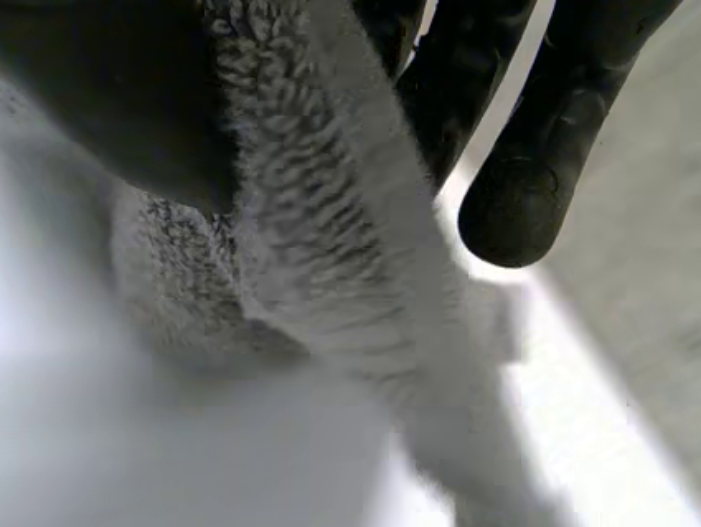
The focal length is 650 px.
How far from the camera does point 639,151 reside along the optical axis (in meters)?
0.558

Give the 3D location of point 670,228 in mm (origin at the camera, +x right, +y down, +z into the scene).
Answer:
(259, -28, 545)

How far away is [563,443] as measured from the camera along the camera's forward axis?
1.501 feet

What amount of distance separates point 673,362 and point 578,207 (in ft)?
0.495

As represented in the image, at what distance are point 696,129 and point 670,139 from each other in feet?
0.064

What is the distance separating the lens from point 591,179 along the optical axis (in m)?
0.582

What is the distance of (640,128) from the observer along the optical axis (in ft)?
1.826

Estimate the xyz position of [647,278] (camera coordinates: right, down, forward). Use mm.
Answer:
(245, 12, 555)

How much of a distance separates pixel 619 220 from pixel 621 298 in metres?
0.066

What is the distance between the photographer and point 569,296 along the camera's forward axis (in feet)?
1.945

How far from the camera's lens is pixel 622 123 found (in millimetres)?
565

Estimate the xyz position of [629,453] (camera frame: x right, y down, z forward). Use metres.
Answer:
(0.213, 0.146, 0.511)

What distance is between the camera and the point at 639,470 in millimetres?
503

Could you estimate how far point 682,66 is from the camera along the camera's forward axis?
53.7 cm

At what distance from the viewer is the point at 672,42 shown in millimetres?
541

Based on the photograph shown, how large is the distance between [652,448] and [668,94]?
286 mm
